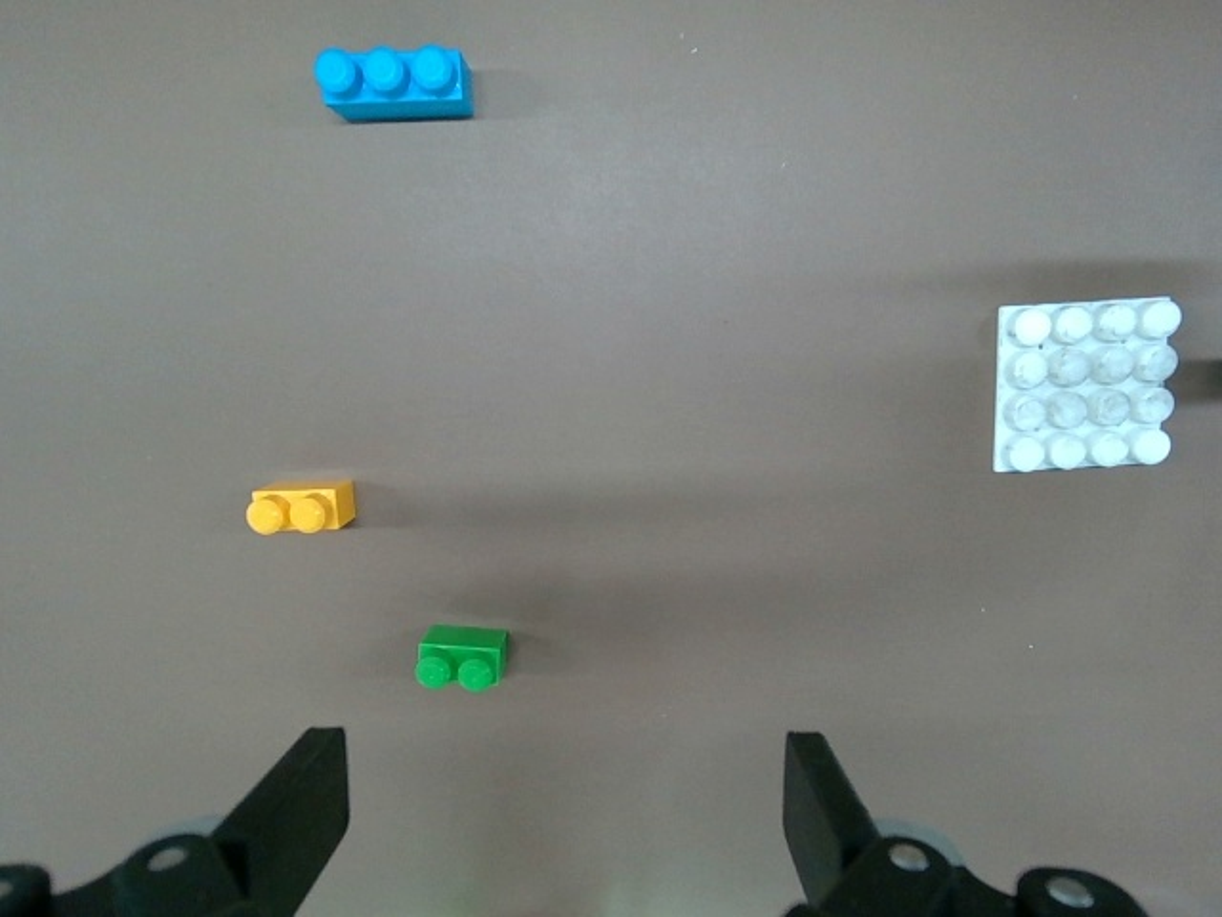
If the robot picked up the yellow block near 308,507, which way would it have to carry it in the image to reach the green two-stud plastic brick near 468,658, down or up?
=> Down.
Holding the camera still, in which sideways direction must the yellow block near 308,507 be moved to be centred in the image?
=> Right.
